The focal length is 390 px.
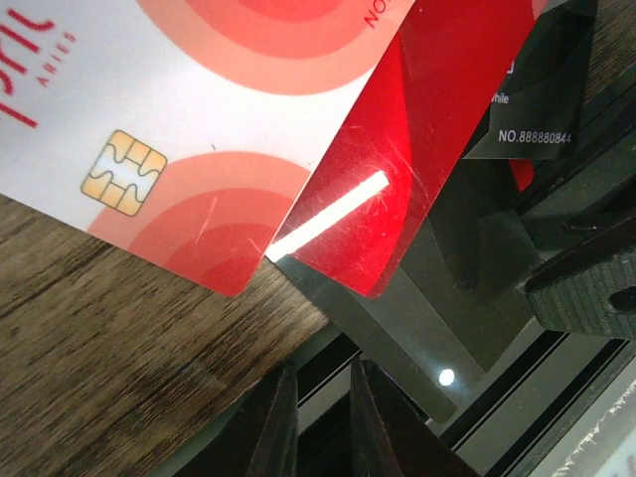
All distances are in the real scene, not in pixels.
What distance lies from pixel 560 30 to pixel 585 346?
101 millimetres

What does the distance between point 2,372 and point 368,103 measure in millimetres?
78

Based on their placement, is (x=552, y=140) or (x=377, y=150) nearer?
(x=377, y=150)

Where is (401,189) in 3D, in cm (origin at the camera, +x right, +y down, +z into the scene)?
(1.7, -1.1, 8.4)

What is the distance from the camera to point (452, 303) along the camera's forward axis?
99 millimetres

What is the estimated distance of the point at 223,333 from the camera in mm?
77

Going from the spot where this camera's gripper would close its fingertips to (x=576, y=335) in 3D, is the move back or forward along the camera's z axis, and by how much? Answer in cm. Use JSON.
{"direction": "forward", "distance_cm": 3.3}

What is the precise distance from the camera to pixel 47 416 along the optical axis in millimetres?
66

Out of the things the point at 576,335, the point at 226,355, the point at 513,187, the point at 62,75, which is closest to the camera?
the point at 62,75

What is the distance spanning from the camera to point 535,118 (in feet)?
0.32

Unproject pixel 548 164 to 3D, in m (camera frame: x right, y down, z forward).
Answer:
(0.060, -0.021, 0.103)

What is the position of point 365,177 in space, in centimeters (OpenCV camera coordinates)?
(0.9, -1.3, 8.0)

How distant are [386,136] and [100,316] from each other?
6.3 centimetres

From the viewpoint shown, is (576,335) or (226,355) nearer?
(226,355)

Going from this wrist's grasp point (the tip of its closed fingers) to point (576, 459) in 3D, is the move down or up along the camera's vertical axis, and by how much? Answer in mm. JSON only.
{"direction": "down", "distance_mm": 45}

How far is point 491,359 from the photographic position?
0.361ft

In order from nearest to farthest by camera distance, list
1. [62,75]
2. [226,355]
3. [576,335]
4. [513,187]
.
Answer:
[62,75]
[226,355]
[513,187]
[576,335]

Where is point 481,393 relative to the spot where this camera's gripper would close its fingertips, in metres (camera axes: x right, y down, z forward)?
(0.046, 0.010, 0.018)

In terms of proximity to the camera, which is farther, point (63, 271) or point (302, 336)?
point (302, 336)

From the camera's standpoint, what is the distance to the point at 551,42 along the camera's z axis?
0.306 feet

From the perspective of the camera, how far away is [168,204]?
0.07 m

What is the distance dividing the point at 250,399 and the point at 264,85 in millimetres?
56

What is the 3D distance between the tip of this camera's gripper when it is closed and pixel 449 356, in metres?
0.03

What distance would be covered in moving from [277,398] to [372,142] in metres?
0.05

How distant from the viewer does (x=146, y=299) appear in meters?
0.07

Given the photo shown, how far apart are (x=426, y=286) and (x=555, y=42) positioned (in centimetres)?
6.7

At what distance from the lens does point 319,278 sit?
0.266 ft
